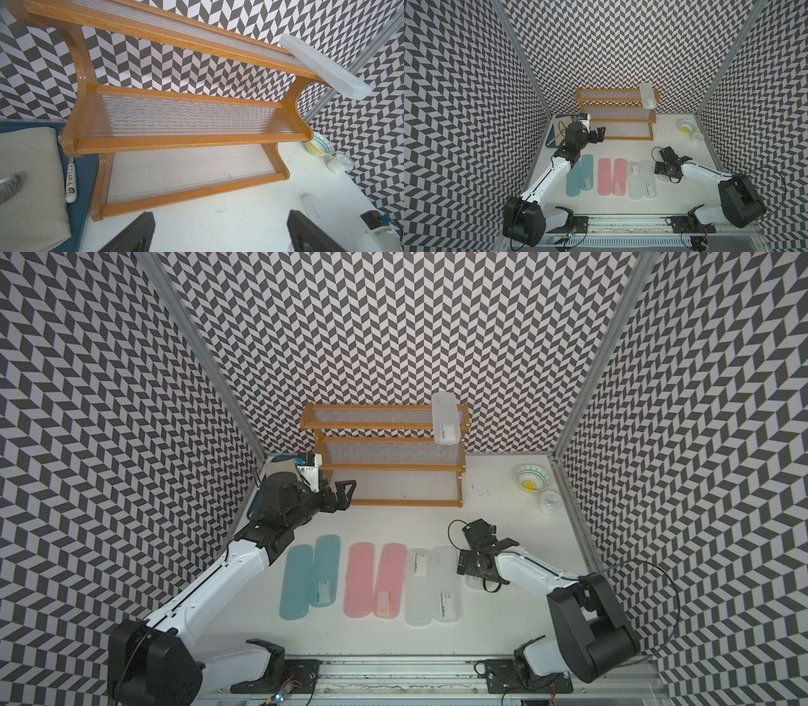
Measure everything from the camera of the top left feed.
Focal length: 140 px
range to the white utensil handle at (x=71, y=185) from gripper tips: 336 mm
